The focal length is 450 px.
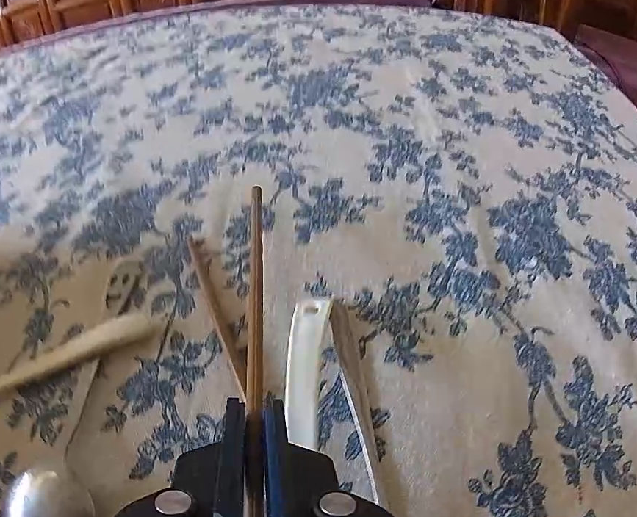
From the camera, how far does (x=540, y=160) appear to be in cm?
27.8

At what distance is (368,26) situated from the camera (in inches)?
18.95

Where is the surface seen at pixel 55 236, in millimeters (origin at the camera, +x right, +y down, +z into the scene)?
(-156, -16, 238)

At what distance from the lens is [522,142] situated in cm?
29.4

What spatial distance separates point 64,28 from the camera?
1142mm

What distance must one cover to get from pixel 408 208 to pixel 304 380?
0.387 ft

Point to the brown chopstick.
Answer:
[255,286]

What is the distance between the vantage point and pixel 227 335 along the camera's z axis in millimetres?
182

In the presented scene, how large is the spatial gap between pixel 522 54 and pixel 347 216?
35.7 cm

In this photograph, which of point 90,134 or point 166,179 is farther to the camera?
point 90,134

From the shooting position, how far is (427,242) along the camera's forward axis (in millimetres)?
223

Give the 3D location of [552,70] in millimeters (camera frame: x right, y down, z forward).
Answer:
(253, -201, 405)

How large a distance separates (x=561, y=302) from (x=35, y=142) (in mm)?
405

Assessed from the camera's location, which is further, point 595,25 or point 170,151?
point 595,25

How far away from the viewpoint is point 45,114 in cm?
37.4

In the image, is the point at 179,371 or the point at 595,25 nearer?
the point at 179,371

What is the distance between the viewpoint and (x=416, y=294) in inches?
7.89

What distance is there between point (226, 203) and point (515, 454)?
192 mm
